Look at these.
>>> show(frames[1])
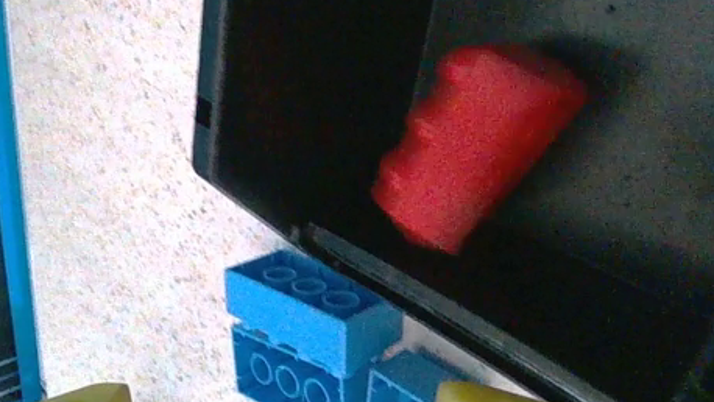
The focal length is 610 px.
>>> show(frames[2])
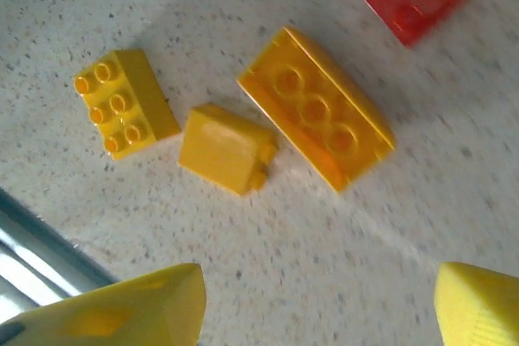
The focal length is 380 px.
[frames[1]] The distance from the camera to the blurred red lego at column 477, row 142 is 0.142 meters.
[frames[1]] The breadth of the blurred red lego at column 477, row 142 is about 0.031 meters.
